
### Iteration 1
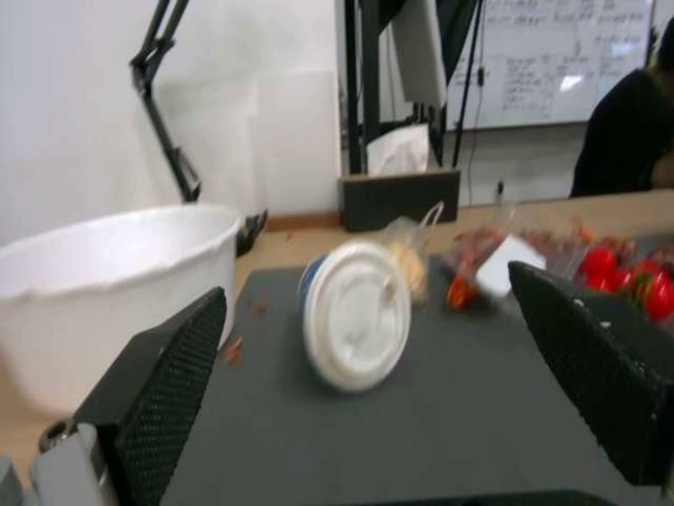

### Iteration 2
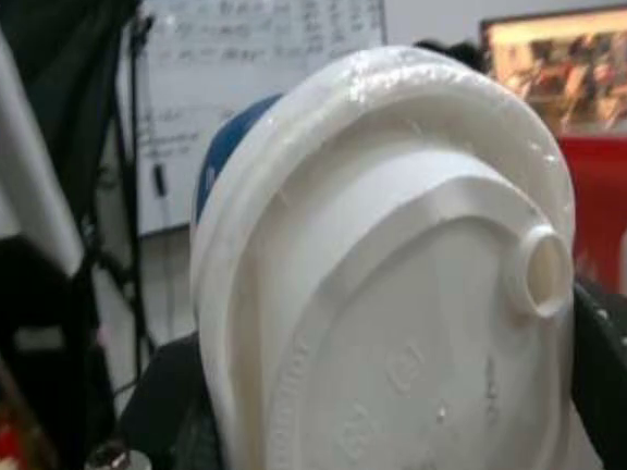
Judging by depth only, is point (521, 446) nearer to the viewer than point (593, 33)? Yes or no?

Yes.

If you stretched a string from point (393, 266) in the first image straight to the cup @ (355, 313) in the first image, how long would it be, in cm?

4.5 cm.

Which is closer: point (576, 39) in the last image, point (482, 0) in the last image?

Point (576, 39) in the last image.

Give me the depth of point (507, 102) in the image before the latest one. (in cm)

250.4 cm.

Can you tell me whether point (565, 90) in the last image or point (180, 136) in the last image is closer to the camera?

Point (565, 90) in the last image.

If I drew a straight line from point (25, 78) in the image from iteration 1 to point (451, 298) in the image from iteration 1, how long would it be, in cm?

86.6 cm.

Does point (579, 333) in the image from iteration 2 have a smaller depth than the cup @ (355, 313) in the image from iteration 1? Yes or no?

Yes.

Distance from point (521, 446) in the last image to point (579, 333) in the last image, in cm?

2.3 cm.

